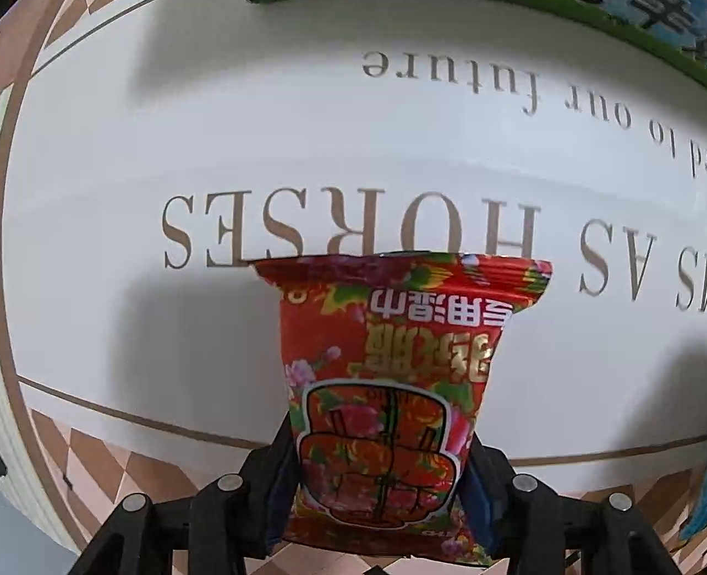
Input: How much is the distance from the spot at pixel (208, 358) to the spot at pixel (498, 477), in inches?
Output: About 4.3in apart.
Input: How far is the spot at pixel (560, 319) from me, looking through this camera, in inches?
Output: Estimated at 4.2in.
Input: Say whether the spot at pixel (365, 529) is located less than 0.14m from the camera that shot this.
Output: yep
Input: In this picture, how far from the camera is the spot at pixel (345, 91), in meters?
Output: 0.107m or so.
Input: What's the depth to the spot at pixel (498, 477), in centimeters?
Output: The spot at pixel (498, 477) sits about 7.1cm away.
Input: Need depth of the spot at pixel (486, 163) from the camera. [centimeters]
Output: Roughly 10.4cm from the viewpoint.
